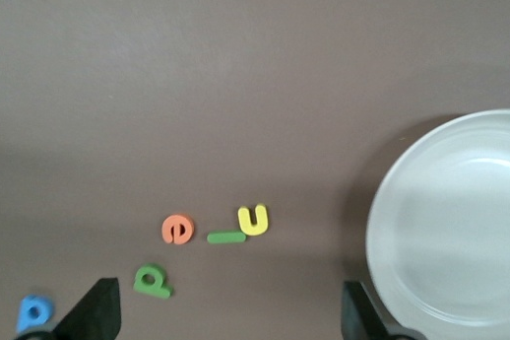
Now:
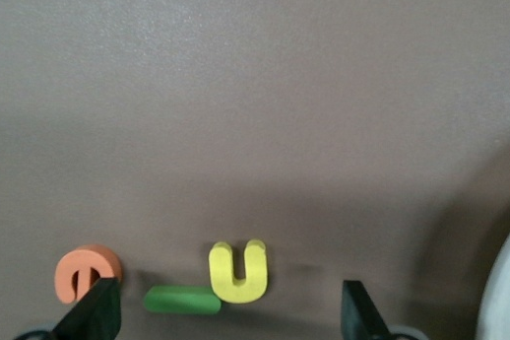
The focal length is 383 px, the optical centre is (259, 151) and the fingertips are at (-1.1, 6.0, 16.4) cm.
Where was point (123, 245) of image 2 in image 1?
[193, 211]
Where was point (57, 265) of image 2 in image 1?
[162, 224]
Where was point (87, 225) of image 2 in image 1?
[174, 202]
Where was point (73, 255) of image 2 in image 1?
[170, 218]
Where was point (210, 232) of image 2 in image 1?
[236, 201]
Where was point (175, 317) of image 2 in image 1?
[223, 245]
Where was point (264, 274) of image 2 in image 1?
[266, 220]
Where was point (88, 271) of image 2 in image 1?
[178, 225]
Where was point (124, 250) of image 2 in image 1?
[194, 214]
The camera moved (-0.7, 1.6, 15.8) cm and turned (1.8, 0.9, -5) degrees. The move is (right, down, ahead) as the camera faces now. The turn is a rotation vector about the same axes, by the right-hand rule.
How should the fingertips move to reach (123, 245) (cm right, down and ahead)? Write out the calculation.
Match in image 1: (193, 211)
Lens distortion: small
Without the rotation = (193, 211) rotated by (-1.8, -0.9, 5) degrees = (181, 217)
Parallax in x = 181 - 123 = 58 px
Pixels from centre = 181 - 259 = -78 px
Depth = (focal length · move right - pixels from centre · move ahead) / parallax = (383 · (-0.7) - (-78) · 15.8) / 58 = (-268.1 - (-1232.4)) / 58 = 964.3 / 58 = 16.6 cm
Right of the camera = (x - centre x) · depth / focal length = (123 - 259) · 16.6 / 383 = -5.9 cm
Down from the camera = (y - centre y) · depth / focal length = (245 - 151) · 16.6 / 383 = 4.1 cm
From the fingertips = (right, down, depth) - fingertips = (-5.9, 4.1, 16.6) - (-1.1, 6.0, 16.4) = (-4.8, -1.9, 0.2) cm
Between the fingers? no
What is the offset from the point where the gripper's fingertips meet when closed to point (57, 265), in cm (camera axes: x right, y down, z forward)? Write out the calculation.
Match in image 1: (162, 224)
Lens distortion: small
Without the rotation = (162, 224) rotated by (-1.8, -0.9, 5) degrees = (148, 228)
Parallax in x = 148 - 57 = 91 px
Pixels from centre = 148 - 259 = -111 px
Depth = (focal length · move right - pixels from centre · move ahead) / parallax = (383 · (-0.7) - (-111) · 15.8) / 91 = (-268.1 - (-1753.8)) / 91 = 1485.7 / 91 = 16.3 cm
Right of the camera = (x - centre x) · depth / focal length = (57 - 259) · 16.3 / 383 = -8.6 cm
Down from the camera = (y - centre y) · depth / focal length = (265 - 151) · 16.3 / 383 = 4.9 cm
From the fingertips = (right, down, depth) - fingertips = (-8.6, 4.9, 16.3) - (-1.1, 6.0, 16.4) = (-7.5, -1.1, -0.1) cm
Between the fingers? no
